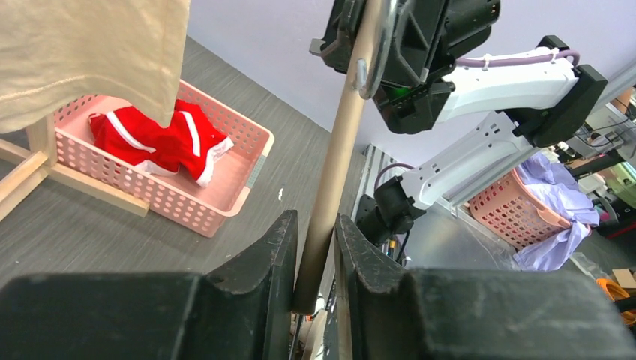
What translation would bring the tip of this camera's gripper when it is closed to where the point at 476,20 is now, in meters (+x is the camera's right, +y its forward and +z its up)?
(0.137, 0.122, 0.154)

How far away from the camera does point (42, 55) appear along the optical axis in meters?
0.227

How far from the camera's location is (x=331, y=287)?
0.550m

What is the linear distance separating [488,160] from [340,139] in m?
0.442

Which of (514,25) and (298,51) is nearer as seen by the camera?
(514,25)

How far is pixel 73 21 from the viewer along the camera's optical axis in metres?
0.224

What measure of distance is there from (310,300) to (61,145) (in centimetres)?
43.2

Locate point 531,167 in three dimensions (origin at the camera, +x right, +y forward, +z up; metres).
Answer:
(0.590, 0.888, 0.040)

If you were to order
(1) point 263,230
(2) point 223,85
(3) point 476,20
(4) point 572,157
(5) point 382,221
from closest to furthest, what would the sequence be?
(3) point 476,20 → (1) point 263,230 → (5) point 382,221 → (2) point 223,85 → (4) point 572,157

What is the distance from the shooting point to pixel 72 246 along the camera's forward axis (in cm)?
39.5

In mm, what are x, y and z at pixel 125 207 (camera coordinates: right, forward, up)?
(-269, 450, -35)

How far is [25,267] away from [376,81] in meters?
0.439

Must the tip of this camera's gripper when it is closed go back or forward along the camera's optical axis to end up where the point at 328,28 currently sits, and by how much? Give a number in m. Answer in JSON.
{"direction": "forward", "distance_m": 0.060}

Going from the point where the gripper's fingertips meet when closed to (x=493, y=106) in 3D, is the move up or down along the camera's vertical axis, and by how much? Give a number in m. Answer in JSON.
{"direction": "up", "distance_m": 0.108}

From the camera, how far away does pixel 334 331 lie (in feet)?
1.653

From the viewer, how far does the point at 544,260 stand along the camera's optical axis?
33.92 inches

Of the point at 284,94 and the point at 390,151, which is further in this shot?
the point at 390,151

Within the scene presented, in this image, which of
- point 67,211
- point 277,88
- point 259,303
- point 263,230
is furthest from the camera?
point 277,88

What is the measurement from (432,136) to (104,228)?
2.409ft

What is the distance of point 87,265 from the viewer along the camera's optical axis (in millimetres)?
391

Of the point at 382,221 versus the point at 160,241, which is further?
the point at 382,221

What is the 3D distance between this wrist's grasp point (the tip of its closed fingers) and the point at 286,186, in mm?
501

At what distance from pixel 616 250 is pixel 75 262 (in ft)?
15.986

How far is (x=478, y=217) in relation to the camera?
0.928 metres

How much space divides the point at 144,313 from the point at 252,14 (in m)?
0.849

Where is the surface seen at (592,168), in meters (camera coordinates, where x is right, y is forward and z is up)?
(0.918, 1.069, 0.045)

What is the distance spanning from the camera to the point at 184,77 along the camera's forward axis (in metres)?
0.688
